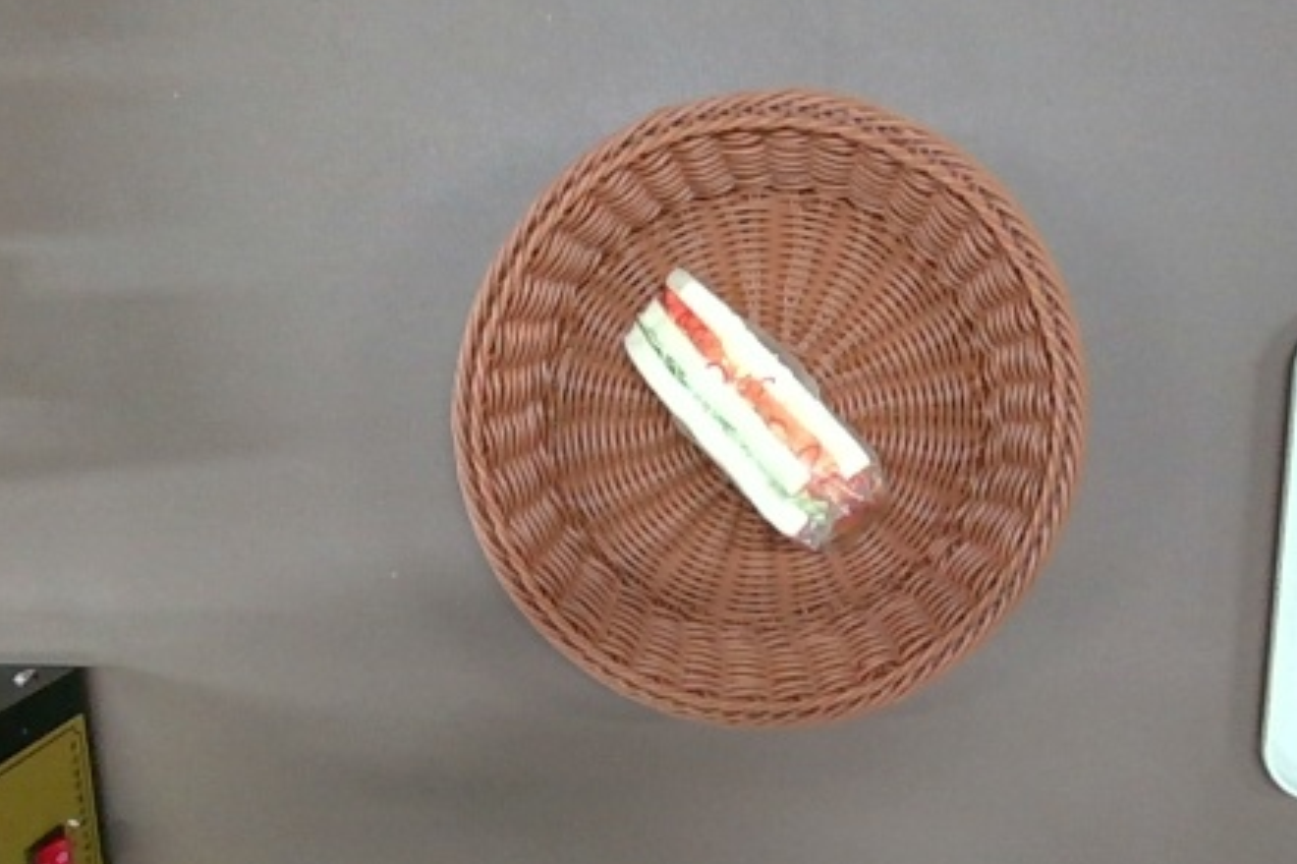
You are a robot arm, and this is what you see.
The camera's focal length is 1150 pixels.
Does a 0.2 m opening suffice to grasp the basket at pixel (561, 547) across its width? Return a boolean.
false
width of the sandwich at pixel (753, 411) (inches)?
around 2.0 in
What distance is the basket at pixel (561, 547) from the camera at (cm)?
around 57.8 cm
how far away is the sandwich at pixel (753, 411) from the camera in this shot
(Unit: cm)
around 48.5 cm
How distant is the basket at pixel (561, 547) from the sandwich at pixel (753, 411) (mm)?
around 142 mm
